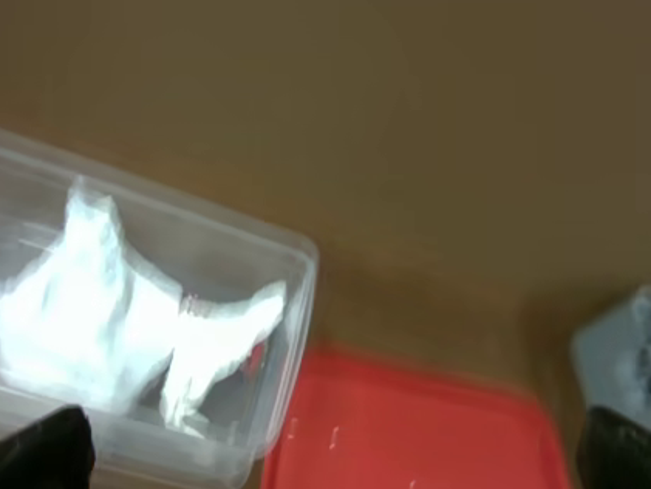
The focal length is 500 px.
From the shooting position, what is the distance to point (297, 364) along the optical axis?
37.0 centimetres

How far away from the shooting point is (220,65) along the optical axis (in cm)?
49.5

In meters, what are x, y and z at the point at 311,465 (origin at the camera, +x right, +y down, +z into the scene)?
(-0.012, 0.188, 0.424)

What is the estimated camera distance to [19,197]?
0.438 m

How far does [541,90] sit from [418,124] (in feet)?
0.389

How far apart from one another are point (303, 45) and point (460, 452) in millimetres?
412

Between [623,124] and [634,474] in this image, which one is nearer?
[634,474]

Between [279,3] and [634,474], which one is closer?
[634,474]

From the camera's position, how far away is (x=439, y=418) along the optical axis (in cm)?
49.1

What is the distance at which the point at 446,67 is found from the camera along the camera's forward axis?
1.507ft

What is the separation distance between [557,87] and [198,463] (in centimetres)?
44.4

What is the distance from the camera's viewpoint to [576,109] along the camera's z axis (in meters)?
0.467

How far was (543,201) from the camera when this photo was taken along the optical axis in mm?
552

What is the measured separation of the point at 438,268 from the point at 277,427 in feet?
1.185

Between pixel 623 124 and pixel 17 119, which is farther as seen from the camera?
pixel 17 119

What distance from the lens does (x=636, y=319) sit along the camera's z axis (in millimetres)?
547

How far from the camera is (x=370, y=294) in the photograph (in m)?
0.572

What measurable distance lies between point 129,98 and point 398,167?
29.6 centimetres

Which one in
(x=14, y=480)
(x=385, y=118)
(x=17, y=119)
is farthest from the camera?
(x=17, y=119)

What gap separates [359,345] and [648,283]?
1.273ft

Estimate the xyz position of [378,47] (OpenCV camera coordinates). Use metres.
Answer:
(0.048, -0.178, 0.457)

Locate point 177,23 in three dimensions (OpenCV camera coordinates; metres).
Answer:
(-0.137, -0.204, 0.472)

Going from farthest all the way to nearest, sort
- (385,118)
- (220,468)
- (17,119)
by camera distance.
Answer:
(17,119) > (385,118) > (220,468)
